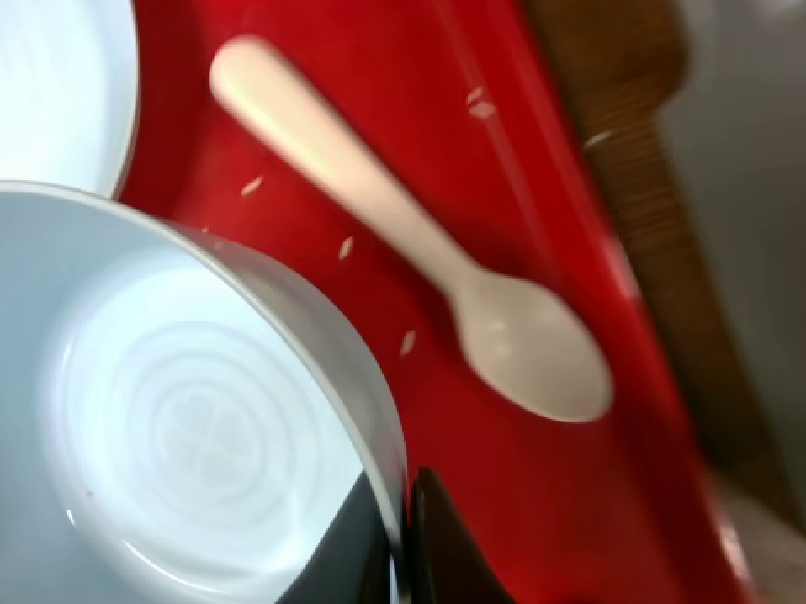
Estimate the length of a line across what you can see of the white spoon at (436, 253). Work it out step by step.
True span: about 16.5 cm
Edge pixels: (227, 44), (598, 415)
Span in the image = sqrt((598 - 227)^2 + (415 - 44)^2) = 525 px
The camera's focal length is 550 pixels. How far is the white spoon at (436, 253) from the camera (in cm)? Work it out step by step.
Depth = focal length * true span / span in the image = 550 * 16.5 / 525 = 17.3 cm
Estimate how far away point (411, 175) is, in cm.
17.7
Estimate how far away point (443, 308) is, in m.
0.177
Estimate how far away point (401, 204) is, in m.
0.170
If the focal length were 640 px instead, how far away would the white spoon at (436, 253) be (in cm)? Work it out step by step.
Depth = focal length * true span / span in the image = 640 * 16.5 / 525 = 20.1 cm
